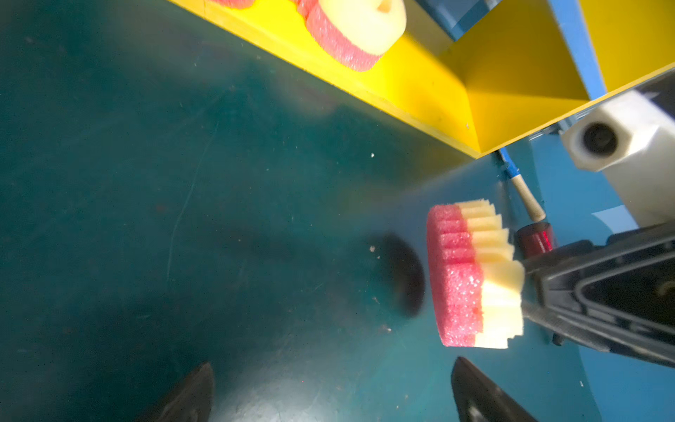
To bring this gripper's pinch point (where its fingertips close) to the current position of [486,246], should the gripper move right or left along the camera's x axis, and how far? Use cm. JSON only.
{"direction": "right", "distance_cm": 9.7}

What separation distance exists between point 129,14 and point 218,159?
3.22 inches

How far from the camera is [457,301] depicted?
0.141 metres

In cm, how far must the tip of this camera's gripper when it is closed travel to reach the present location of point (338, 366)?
7.0

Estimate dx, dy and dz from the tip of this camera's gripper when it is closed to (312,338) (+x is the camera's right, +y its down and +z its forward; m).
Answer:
(-0.011, 0.011, 0.056)

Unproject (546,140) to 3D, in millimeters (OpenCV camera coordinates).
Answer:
(587, -239, 645)

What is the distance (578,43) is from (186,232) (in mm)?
329

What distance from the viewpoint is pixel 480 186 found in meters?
0.367

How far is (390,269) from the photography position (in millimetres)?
205

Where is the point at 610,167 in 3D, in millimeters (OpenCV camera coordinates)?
(161, -36, 137)

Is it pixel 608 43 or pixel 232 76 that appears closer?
pixel 232 76

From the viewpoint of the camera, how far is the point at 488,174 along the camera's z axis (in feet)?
1.318

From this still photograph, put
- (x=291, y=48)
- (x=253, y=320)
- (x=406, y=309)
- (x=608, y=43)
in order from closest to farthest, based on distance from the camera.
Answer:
(x=253, y=320) → (x=291, y=48) → (x=406, y=309) → (x=608, y=43)

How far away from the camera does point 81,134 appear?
10.6 centimetres

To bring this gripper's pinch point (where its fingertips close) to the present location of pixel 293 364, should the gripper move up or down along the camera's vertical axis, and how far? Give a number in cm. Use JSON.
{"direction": "down", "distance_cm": 2.0}

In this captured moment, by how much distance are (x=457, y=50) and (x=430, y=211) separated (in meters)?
0.359

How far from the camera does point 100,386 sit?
0.093 metres

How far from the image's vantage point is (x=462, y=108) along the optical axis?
0.355m

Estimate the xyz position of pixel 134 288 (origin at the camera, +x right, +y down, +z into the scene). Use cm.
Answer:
(-8.8, 2.2, 10.5)

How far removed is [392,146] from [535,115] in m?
0.227

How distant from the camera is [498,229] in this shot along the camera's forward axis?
0.516ft

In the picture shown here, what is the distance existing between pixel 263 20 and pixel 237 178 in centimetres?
11.1

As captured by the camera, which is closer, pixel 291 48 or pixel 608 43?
pixel 291 48

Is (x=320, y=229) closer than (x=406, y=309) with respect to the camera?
Yes

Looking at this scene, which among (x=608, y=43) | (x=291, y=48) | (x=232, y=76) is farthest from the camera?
(x=608, y=43)

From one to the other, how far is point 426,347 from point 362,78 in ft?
0.778

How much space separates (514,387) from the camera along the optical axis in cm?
29.8
